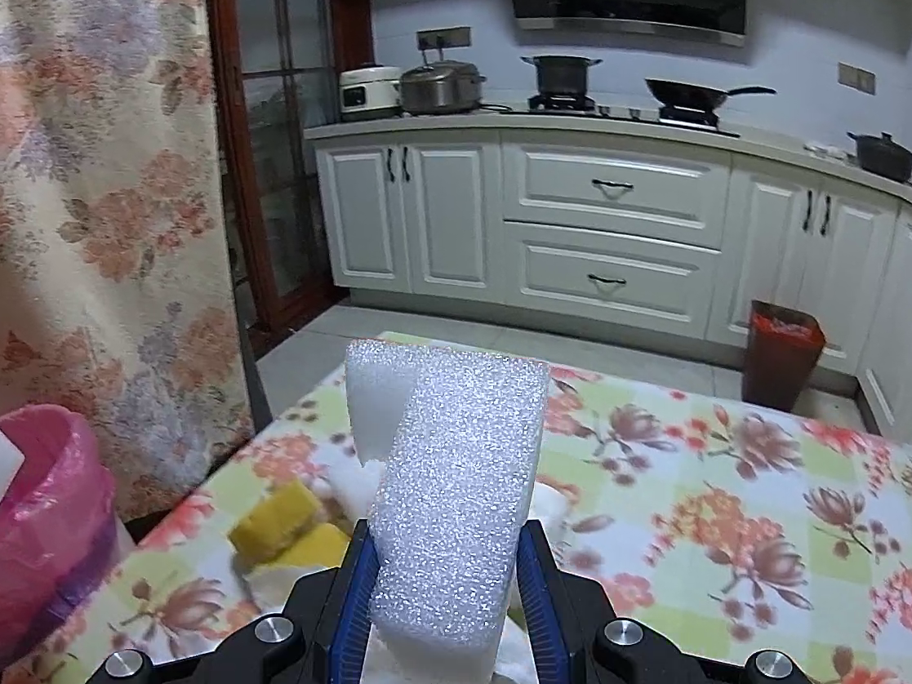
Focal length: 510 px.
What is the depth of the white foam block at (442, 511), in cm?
11.6
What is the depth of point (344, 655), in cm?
7.6
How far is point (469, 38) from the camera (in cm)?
169.9
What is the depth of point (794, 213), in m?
1.153
